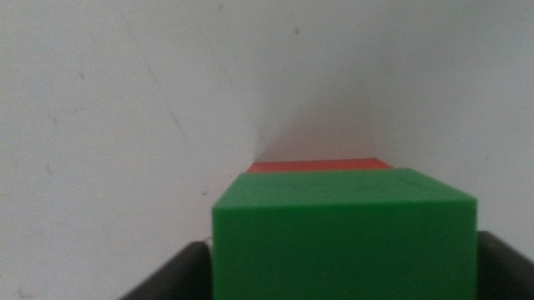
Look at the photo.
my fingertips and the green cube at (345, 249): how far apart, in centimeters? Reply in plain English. 3.4 cm from the fingertips.
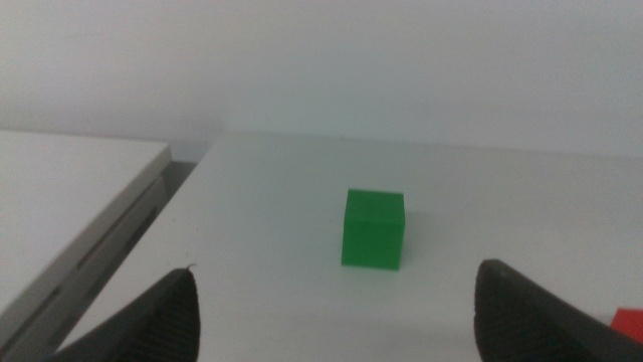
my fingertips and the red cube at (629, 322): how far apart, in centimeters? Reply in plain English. 24.3 cm from the fingertips.
